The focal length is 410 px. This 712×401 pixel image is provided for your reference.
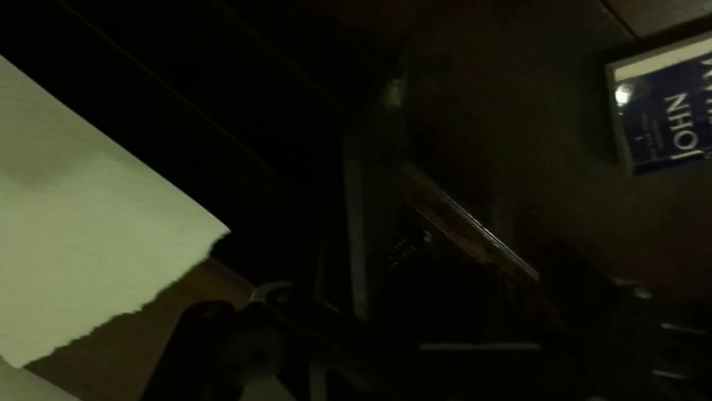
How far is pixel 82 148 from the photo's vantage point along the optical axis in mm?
204

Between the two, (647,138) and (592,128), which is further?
(592,128)

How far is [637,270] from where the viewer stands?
1.497ft

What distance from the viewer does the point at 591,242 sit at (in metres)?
0.450

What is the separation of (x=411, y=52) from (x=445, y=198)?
0.162 m

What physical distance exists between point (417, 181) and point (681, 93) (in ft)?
0.781

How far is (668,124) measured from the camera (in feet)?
1.090

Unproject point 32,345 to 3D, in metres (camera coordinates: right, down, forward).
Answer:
(-0.257, 0.112, 0.322)

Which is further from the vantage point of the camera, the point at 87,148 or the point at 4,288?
the point at 4,288

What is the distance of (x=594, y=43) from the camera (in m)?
0.346

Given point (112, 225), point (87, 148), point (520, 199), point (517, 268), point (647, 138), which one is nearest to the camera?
point (87, 148)

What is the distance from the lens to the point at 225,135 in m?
0.322

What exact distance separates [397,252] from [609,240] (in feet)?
0.754

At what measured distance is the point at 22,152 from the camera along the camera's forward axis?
0.211 m

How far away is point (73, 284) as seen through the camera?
0.879 ft

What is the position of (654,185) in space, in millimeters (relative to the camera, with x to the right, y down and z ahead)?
(290, -16, 400)

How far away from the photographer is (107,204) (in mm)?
221

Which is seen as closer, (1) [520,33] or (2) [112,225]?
(2) [112,225]

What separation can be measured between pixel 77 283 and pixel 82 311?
30mm

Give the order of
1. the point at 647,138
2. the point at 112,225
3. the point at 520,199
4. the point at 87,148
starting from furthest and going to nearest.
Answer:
the point at 520,199 → the point at 647,138 → the point at 112,225 → the point at 87,148

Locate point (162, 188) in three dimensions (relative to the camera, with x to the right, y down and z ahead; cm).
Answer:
(-10.0, -0.7, 20.8)

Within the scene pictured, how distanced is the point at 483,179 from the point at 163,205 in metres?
0.326

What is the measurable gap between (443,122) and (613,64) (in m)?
0.150
